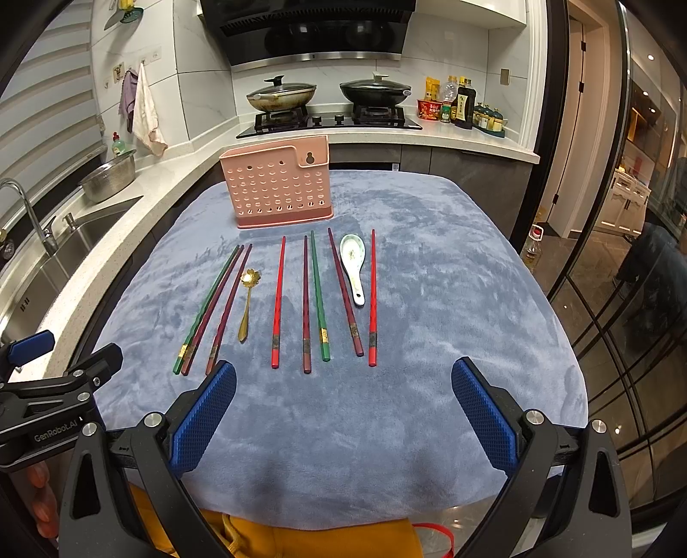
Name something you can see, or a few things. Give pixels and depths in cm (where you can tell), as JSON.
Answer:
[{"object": "glass door", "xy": [622, 279]}, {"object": "pink perforated utensil holder", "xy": [279, 188], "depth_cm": 42.1}, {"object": "blue cloth", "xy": [430, 279], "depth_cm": 34.7}, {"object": "white ceramic spoon", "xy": [354, 263], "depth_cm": 36.8}, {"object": "gold spoon", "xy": [247, 302], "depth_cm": 33.4}]

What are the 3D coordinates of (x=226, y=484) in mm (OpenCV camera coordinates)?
(-105, 174, 170)

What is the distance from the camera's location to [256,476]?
7.08 inches

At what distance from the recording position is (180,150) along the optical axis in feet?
2.632

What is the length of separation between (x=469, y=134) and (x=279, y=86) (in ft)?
2.831

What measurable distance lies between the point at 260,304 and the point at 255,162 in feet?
0.780

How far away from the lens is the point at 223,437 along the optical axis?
206 mm

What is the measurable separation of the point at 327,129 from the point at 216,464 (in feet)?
3.381

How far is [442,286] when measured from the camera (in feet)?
1.107

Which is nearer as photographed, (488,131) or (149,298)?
(149,298)

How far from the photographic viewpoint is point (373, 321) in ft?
0.985

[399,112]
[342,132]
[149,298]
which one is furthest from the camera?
[399,112]

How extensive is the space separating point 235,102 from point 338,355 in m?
1.551

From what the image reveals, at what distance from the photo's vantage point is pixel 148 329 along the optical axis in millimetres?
297

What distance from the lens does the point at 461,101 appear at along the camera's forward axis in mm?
953

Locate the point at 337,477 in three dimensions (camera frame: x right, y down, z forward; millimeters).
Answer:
(-6, 158, 182)

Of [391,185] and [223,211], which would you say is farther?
[391,185]

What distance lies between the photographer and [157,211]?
0.508 metres
